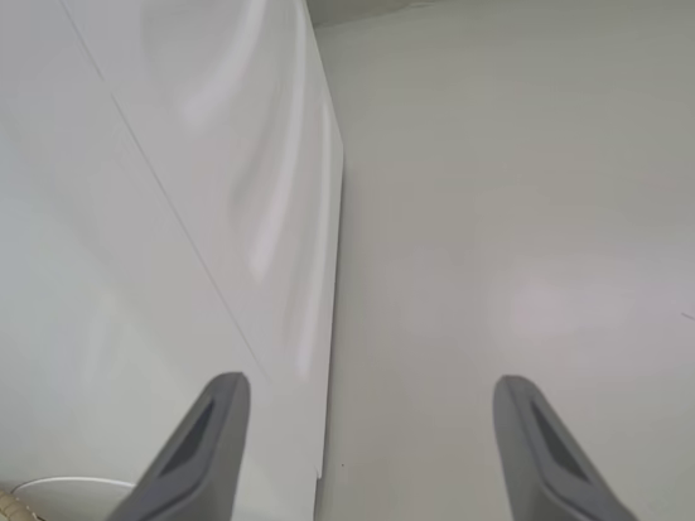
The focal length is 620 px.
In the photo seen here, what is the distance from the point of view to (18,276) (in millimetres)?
198

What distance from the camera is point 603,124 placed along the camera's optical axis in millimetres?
606

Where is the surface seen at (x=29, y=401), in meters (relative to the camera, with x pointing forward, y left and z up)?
(0.254, 0.131, -0.059)

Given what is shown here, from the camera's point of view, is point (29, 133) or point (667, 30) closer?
point (29, 133)

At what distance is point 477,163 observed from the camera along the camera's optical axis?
0.611 meters

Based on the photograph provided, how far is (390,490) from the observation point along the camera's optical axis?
399 millimetres

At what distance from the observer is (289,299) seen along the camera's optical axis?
15.17 inches

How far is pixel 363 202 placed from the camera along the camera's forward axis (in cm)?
61.1

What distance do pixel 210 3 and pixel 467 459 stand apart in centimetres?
30.9

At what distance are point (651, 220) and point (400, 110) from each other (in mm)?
303

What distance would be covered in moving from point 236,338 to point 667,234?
1.228 feet

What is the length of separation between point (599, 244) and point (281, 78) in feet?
0.925

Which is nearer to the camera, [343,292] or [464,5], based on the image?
[343,292]

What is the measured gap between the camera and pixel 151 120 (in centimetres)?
23.4

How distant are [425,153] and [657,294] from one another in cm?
27.3

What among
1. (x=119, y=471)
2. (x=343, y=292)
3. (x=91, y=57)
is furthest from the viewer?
(x=343, y=292)

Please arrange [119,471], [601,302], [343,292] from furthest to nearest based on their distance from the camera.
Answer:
[343,292]
[601,302]
[119,471]

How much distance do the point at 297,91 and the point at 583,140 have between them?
288mm

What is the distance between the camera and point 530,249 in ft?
1.699

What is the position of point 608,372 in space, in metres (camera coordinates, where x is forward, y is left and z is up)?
(0.421, -0.179, -0.078)

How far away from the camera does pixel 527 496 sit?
0.283 ft

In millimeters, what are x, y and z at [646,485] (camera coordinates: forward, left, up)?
(363, -179, -135)

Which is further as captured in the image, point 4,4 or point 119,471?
point 119,471
